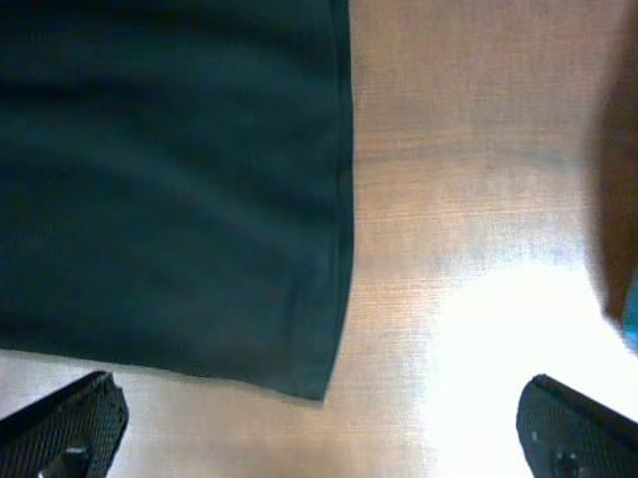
Estimate the distance from the camera to the spot at pixel <40, 205>. (in cm)
27.5 centimetres
Checking: how far is the spot at pixel <424, 409> from my camera right now? (in cm)
29.5 centimetres
Estimate the real-world distance between the spot at pixel <160, 244> and the spot at pixel <622, 437>. (in cm)
26.0 centimetres
How much distance separates the camera from the spot at pixel <622, 437>? (in cm)
6.5 centimetres
I'd like to know the distance between the spot at pixel <193, 355> and the spot at pixel <223, 207>. (in cm)
10.6 centimetres
